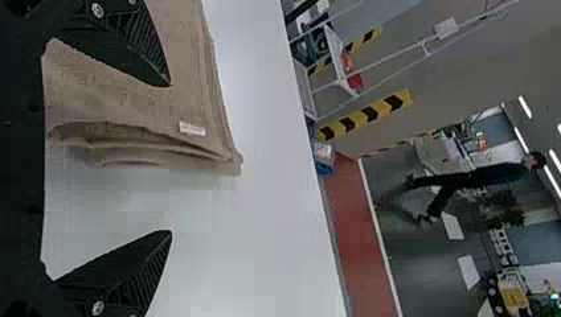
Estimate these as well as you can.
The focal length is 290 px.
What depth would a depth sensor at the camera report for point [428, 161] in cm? 619cm
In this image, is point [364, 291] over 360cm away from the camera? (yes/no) no
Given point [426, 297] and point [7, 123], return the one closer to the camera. point [7, 123]
